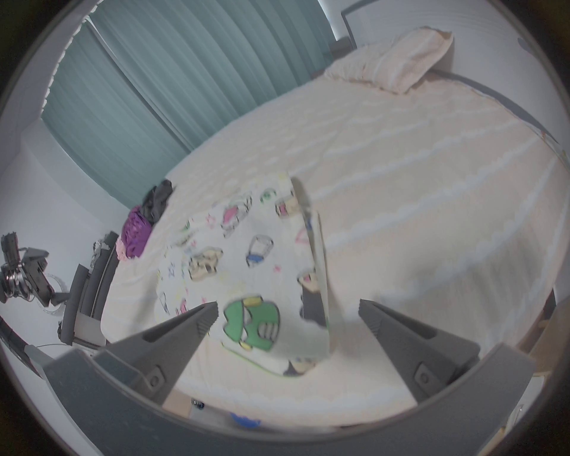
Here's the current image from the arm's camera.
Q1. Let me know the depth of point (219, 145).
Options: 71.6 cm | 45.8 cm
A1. 71.6 cm

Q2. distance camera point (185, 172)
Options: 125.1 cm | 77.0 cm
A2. 77.0 cm

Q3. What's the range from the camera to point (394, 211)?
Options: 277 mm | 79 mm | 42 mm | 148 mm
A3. 148 mm

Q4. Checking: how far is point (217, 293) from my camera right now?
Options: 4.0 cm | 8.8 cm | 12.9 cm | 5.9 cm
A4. 12.9 cm

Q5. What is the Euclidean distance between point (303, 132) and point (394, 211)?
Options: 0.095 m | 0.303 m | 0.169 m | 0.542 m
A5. 0.303 m

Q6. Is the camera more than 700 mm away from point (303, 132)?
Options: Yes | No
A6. No

